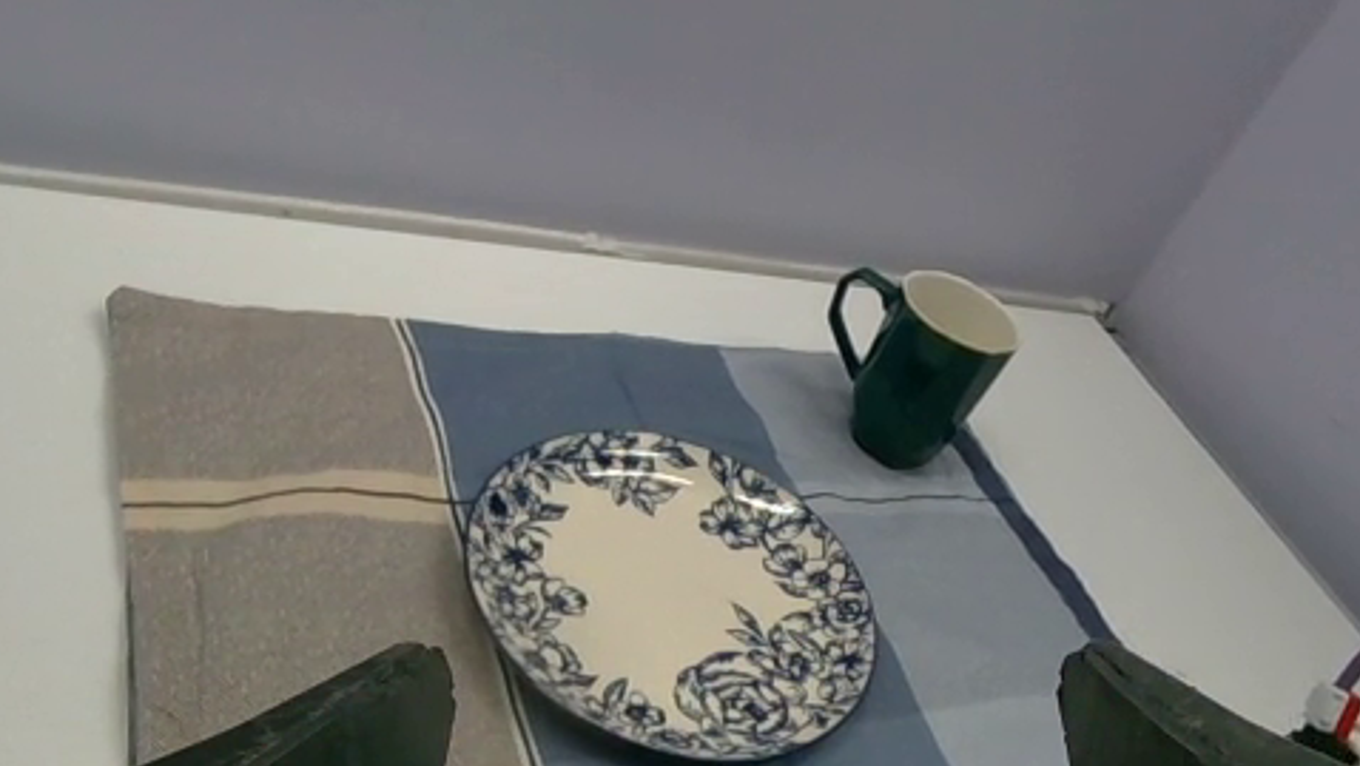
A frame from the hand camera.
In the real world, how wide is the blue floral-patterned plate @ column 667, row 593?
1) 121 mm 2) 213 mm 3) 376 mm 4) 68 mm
2)
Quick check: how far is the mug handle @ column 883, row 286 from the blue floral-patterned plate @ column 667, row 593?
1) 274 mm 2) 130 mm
1)
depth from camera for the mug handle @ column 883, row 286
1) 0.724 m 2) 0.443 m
1)
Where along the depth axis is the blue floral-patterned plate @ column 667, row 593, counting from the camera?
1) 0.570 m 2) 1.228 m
1)
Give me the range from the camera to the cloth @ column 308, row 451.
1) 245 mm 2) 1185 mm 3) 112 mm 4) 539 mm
4)
